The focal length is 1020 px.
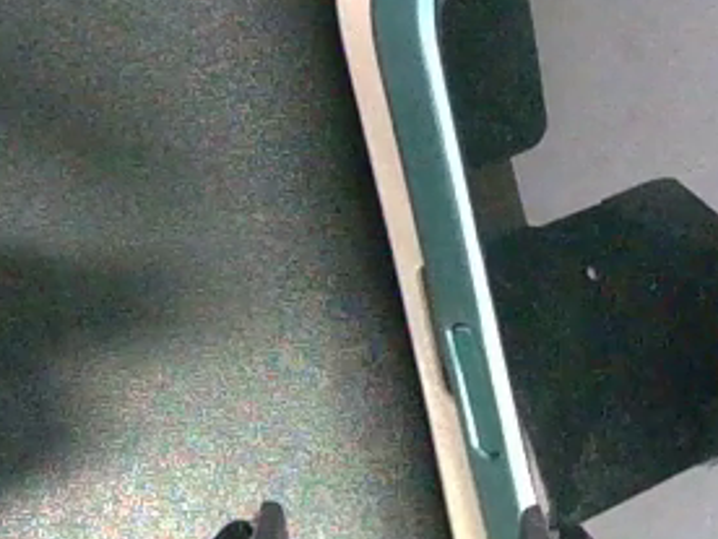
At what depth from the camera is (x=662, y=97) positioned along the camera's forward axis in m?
0.145

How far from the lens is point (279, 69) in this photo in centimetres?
11.1

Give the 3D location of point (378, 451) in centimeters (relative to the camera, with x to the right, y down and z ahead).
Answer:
(0.3, 2.3, 13.3)

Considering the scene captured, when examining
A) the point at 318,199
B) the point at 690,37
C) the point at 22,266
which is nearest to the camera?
the point at 22,266

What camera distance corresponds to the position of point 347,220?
0.399ft

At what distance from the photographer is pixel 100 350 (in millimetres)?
106

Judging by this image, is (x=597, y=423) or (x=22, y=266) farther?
(x=597, y=423)

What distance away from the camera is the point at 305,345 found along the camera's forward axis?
12.2 cm

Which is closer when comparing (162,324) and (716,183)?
(162,324)

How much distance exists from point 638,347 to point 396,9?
0.071 meters

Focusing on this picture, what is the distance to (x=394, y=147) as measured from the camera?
0.118 m

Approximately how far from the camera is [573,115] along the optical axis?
0.132m

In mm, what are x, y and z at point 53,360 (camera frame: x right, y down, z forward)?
(-30, 9, 103)

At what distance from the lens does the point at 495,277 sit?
128 mm

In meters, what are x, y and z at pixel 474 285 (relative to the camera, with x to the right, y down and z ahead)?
(0.014, 0.002, 0.122)

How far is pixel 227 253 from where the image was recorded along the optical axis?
0.369ft

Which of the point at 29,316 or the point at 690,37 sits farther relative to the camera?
the point at 690,37

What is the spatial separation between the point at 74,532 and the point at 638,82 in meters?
0.092

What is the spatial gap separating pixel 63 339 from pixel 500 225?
0.054 m

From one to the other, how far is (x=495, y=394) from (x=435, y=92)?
0.129 feet

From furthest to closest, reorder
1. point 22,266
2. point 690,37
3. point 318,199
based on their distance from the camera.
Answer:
1. point 690,37
2. point 318,199
3. point 22,266

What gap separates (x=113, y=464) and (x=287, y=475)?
2.3 cm

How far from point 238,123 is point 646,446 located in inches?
3.49
